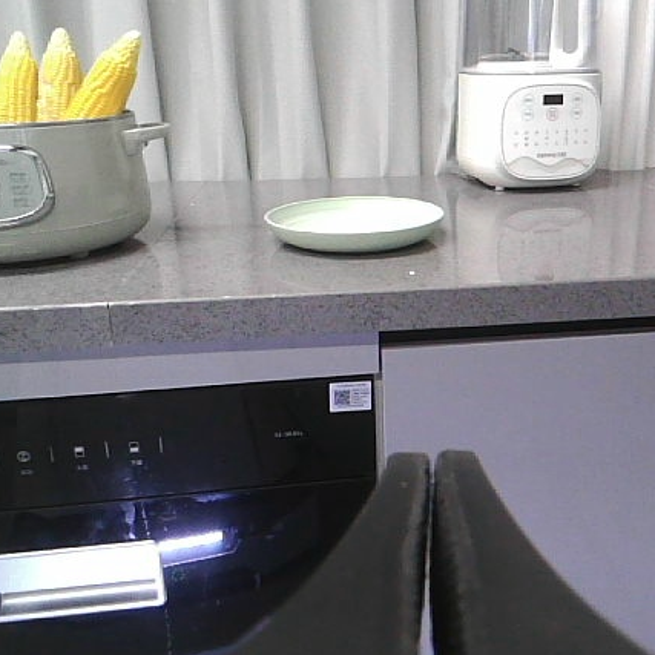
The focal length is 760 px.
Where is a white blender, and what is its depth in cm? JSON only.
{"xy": [531, 77], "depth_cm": 105.5}
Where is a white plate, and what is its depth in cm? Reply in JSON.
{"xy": [370, 215], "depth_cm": 90.7}
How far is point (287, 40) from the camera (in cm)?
117.3
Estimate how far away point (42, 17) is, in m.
1.106
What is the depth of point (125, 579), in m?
0.742
